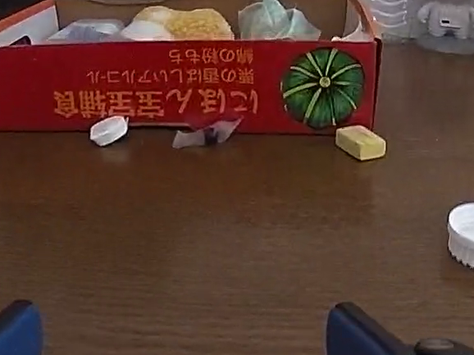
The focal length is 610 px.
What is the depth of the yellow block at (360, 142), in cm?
41.4
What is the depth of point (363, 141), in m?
0.389
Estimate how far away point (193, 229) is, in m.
0.323
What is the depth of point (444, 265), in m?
0.277
